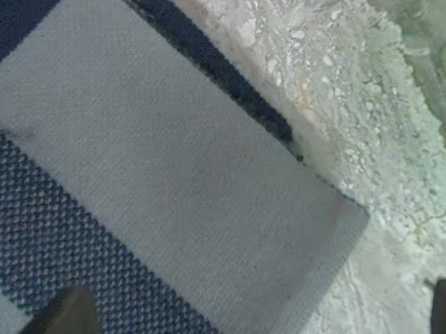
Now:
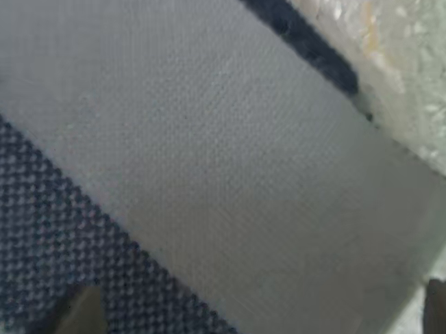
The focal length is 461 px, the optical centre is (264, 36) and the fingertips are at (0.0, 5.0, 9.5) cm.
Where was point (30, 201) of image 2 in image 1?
[54, 224]
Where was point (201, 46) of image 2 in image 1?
[179, 109]
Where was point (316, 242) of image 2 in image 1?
[261, 249]
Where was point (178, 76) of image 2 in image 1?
[163, 130]
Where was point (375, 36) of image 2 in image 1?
[306, 98]
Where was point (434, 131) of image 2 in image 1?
[350, 168]
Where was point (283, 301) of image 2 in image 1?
[237, 293]
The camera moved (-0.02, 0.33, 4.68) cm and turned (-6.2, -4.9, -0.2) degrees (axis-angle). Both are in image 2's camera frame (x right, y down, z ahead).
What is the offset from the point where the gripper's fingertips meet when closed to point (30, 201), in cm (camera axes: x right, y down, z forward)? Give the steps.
Same point in image 1: (54, 224)
Lens distortion: small
Without the rotation = (54, 224) rotated by (6.2, 4.9, 0.2) degrees = (106, 162)
Shift in x = 106 − 30 = 76 px
Pixels from centre = 106 − 264 = -158 px
Depth = (focal length × move right − pixels from centre × move ahead) / shift = (461 × (-0.02) − (-158) × 4.68) / 76 = (-9.22 − (-739.44)) / 76 = 730.22 / 76 = 9.6 cm
Right of the camera ≈ -4.9 cm
Down from the camera ≈ 3.2 cm
From the fingertips = (right, down, depth) − fingertips = (-4.9, 3.2, 9.6) − (0.0, 5.0, 9.5) = (-4.9, -1.8, 0.1) cm
Would the fingertips close on that exact spot? maybe
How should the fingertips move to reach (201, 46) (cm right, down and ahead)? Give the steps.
Same point in image 1: (179, 109)
Lens distortion: small
Without the rotation = (179, 109) rotated by (6.2, 4.9, 0.2) degrees = (220, 58)
Shift in x = 220 − 201 = 19 px
Pixels from centre = 220 − 264 = -44 px
Depth = (focal length × move right − pixels from centre × move ahead) / shift = (461 × (-0.02) − (-44) × 4.68) / 19 = (-9.22 − (-205.92)) / 19 = 196.7 / 19 = 10.4 cm
Right of the camera = (x − centre x) × depth / focal length = (201 − 264) × 10.4 / 461 = -1.4 cm
Down from the camera = (y − centre y) × depth / focal length = (46 − 36) × 10.4 / 461 = 0.2 cm
From the fingertips = (right, down, depth) − fingertips = (-1.4, 0.2, 10.4) − (0.0, 5.0, 9.5) = (-1.4, -4.8, 0.9) cm
Would the fingertips close on that exact spot? no
